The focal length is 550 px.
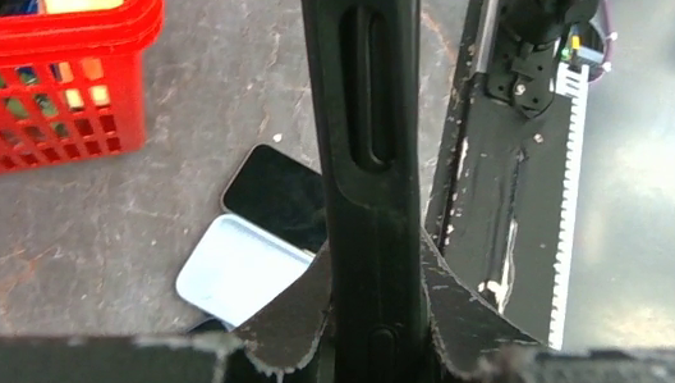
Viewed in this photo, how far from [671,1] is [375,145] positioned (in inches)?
29.55

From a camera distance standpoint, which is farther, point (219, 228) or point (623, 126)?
point (623, 126)

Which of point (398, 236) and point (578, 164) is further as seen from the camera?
point (578, 164)

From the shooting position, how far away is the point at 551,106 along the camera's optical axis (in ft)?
1.856

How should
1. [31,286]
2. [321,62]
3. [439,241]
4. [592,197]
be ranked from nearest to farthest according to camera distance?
[321,62], [31,286], [439,241], [592,197]

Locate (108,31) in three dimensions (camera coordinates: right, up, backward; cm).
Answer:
(-10.1, 7.1, -24.9)

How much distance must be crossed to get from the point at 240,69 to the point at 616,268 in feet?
1.352

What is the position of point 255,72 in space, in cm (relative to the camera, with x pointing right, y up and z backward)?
(-7.6, 11.1, -51.9)

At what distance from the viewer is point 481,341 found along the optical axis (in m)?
0.074

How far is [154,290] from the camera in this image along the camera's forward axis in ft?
1.483

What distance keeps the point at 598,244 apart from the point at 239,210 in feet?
1.145

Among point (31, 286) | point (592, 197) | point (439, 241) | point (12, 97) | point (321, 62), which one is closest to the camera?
point (321, 62)

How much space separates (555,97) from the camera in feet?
1.872

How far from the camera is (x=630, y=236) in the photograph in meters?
0.542

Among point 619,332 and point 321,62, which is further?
point 619,332

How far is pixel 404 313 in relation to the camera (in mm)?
74

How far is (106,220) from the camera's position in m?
0.460

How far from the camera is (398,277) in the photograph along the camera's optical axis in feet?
0.236

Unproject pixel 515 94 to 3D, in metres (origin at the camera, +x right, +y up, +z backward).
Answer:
(0.184, 0.100, -0.551)

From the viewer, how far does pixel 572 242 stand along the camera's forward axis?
0.527 meters

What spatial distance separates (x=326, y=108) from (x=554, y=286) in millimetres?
502

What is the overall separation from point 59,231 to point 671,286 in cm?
56.5
